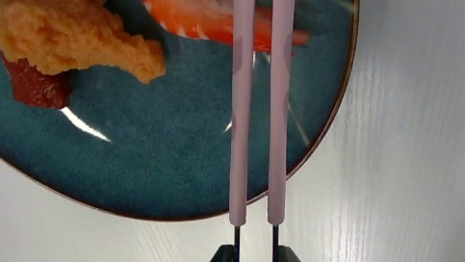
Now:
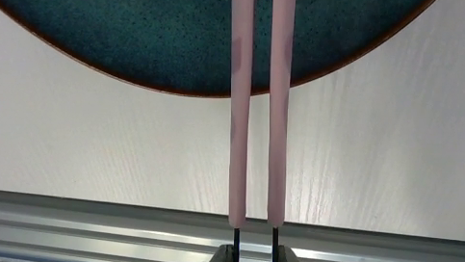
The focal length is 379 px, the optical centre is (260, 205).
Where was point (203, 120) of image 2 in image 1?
[182, 226]
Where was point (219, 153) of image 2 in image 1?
[199, 248]
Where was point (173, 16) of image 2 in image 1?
[143, 169]
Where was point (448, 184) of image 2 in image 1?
out of view
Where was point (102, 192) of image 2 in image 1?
out of view
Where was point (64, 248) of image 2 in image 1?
out of view
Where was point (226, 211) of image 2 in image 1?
out of view
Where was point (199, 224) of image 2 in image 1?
out of view
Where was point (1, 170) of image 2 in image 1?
out of view
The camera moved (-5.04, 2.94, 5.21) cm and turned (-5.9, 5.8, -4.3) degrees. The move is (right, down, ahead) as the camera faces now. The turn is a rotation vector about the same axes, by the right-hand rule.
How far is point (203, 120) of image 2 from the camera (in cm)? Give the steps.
In image 1: (182, 226)
Lens distortion: small
Corrected for the turn = (182, 226) rotated by (5.9, -5.8, 4.3) degrees = (141, 179)
Shift in x = 141 - 203 = -62 px
Pixels from centre = 141 - 260 = -119 px
Depth = (focal length * move right - pixels from centre * move ahead) / shift = (379 * (-5.04) - (-119) * 5.21) / (-62) = (-1910.16 - (-619.99)) / (-62) = -1290.17 / (-62) = 20.8 cm
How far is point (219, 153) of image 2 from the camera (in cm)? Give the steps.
In image 1: (199, 248)
Lens distortion: small
Corrected for the turn = (199, 248) rotated by (5.9, -5.8, 4.3) degrees = (158, 203)
Shift in x = 158 - 219 = -61 px
Pixels from centre = 158 - 260 = -102 px
Depth = (focal length * move right - pixels from centre * move ahead) / shift = (379 * (-5.04) - (-102) * 5.21) / (-61) = (-1910.16 - (-531.42)) / (-61) = -1378.74 / (-61) = 22.6 cm
